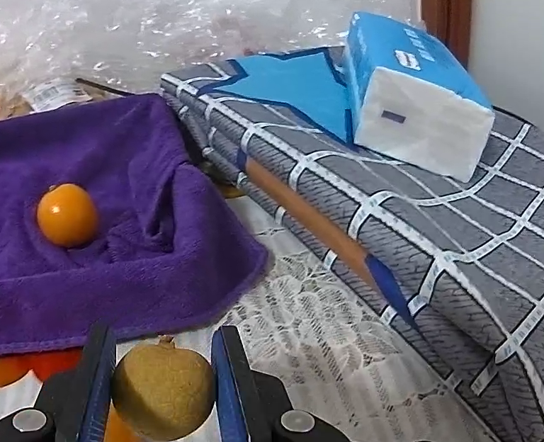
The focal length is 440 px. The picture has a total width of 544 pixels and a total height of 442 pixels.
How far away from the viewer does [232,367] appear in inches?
3.71

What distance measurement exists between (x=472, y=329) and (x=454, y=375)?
0.026 meters

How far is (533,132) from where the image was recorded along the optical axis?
0.292 meters

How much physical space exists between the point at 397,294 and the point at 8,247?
20.4 centimetres

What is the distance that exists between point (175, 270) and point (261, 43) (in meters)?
0.326

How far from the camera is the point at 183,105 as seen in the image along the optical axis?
305 millimetres

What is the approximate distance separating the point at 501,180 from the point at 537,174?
31mm

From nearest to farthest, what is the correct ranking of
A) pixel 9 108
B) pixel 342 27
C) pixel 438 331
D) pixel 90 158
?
pixel 438 331
pixel 90 158
pixel 9 108
pixel 342 27

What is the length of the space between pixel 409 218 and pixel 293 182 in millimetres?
62

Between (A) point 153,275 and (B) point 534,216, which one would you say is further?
(B) point 534,216

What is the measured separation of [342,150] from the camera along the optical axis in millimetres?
243

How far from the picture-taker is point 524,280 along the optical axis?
0.178 m

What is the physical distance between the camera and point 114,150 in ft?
0.951

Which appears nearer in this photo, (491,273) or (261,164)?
(491,273)

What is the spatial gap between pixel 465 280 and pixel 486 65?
0.470 m

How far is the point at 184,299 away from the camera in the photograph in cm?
17.5

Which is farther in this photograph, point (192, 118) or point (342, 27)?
point (342, 27)

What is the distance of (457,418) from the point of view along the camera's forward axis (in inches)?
6.02

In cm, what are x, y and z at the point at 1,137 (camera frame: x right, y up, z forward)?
(-21.3, 6.9, 29.7)

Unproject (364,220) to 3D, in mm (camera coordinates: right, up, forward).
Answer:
(40, 0, 186)

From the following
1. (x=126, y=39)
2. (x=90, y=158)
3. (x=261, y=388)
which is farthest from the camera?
(x=126, y=39)

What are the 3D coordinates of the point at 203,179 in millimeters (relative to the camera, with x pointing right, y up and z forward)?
(-35, 21, 222)

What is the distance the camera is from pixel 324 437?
74mm
